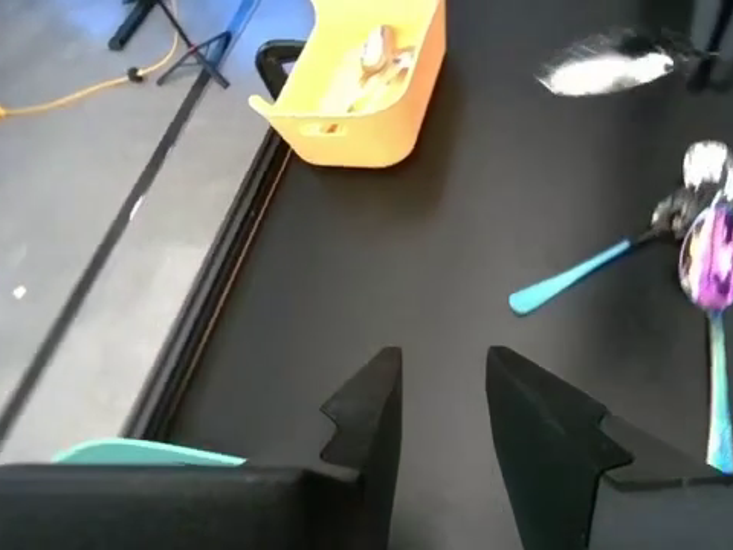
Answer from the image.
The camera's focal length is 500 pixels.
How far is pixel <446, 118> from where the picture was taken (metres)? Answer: That's 0.465 m.
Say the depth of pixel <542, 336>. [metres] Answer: Looks like 0.334 m.
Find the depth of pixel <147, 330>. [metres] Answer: I'd estimate 1.528 m.
